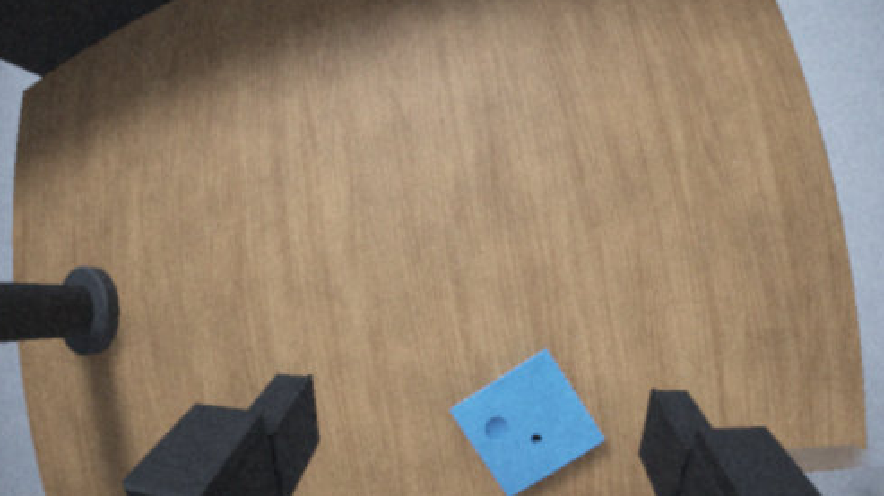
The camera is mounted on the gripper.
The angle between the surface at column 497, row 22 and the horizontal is 0 deg.
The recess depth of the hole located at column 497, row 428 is 0.6 centimetres.
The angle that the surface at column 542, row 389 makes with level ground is 0 deg.
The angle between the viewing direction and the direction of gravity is 14 deg.
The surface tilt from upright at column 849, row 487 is 90 deg.
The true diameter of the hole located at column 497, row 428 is 1.8 centimetres.
